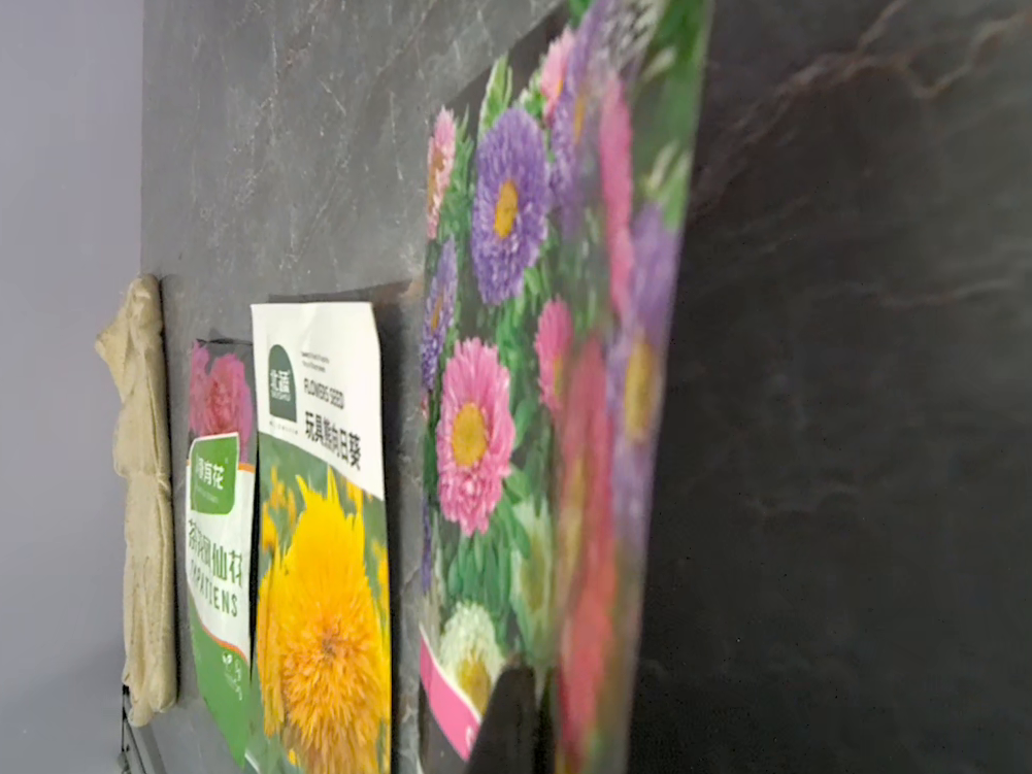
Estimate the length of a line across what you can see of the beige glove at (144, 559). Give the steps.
Physical size ≈ 24.3 cm
Opposite edges: (126, 291), (155, 712)
Size in pixels = √((155 - 126)² + (712 - 291)²) = 422 px
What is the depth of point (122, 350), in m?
0.496
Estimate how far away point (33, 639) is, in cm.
53.3
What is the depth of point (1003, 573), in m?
0.062
